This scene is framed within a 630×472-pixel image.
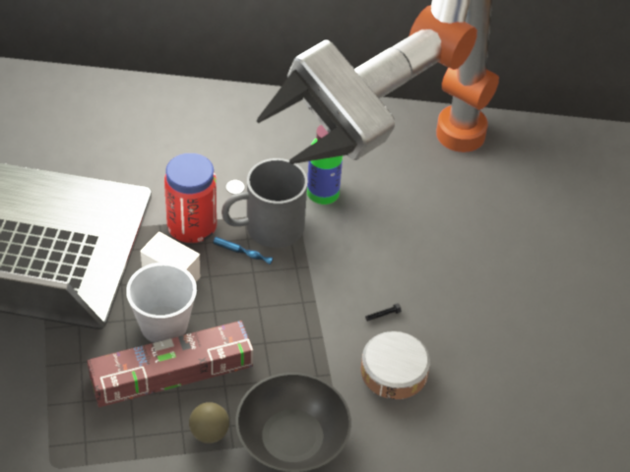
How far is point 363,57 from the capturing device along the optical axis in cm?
204.3

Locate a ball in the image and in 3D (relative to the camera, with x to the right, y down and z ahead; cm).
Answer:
(209,423), at (-12.5, 22.2, 154.1)

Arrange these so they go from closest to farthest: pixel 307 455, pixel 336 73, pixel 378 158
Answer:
pixel 336 73
pixel 307 455
pixel 378 158

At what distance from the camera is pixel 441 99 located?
6.875 ft

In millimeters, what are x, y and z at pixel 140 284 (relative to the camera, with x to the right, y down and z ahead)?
(-222, 62, 1654)

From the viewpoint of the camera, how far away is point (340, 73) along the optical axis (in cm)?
144.3

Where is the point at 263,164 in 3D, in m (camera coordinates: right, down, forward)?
(-0.069, -0.096, 1.753)

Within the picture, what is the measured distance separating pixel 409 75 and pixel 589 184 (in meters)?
0.494

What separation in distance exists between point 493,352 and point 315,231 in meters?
0.301

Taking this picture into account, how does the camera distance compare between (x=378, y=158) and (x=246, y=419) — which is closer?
(x=246, y=419)

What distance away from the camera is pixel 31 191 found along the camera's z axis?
180.4 cm

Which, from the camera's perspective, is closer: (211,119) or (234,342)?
(234,342)

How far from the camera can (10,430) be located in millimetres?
1574

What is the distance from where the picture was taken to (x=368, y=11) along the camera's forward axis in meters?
1.971

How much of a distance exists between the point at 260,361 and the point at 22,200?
41.7 cm

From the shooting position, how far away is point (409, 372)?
1.612 m

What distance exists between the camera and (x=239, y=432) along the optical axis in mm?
1543

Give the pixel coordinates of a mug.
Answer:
(271, 215)

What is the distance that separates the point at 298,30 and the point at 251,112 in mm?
168
